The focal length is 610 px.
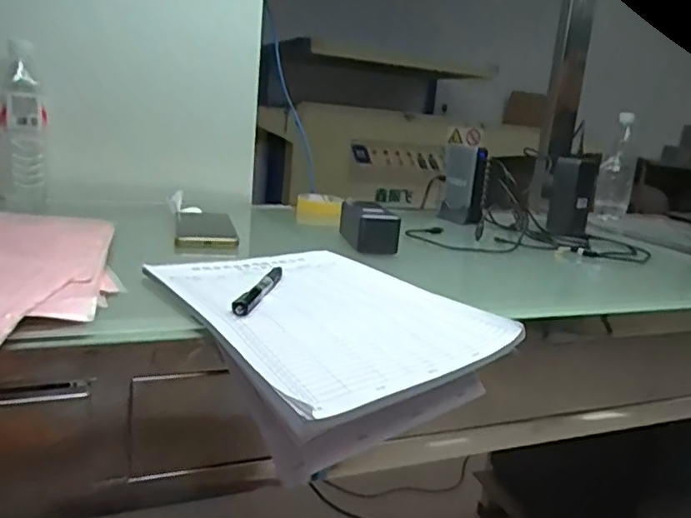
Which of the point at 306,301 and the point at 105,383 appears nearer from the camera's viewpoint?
the point at 105,383

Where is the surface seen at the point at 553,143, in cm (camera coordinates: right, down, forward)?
(43.5, -24.2, 128.1)

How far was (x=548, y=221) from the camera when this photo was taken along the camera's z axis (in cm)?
106.8

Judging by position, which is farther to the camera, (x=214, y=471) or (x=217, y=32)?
(x=217, y=32)

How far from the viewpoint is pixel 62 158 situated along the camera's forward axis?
91.5 cm

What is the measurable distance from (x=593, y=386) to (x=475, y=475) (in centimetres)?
88.2

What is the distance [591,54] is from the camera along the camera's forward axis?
1234 millimetres

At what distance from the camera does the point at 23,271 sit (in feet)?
1.718

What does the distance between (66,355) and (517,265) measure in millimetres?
626

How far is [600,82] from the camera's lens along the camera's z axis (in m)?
1.248

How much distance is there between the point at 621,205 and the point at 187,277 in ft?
3.366

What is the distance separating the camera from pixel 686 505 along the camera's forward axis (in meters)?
1.035

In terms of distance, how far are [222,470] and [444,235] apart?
538mm

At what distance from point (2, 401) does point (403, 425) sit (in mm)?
287

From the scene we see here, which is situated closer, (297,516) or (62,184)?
(62,184)

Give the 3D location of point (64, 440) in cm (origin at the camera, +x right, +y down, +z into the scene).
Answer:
(-21.7, 14.1, 47.3)

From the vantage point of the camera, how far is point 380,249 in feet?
2.530

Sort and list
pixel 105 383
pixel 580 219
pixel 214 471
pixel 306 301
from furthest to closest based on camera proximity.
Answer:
1. pixel 580 219
2. pixel 306 301
3. pixel 214 471
4. pixel 105 383

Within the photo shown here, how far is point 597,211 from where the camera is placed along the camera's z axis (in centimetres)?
129.3

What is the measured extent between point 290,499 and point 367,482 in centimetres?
17.7

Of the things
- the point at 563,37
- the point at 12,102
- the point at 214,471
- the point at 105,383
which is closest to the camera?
the point at 105,383

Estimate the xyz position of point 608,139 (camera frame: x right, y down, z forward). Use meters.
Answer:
(0.551, -0.250, 1.278)

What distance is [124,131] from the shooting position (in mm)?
967
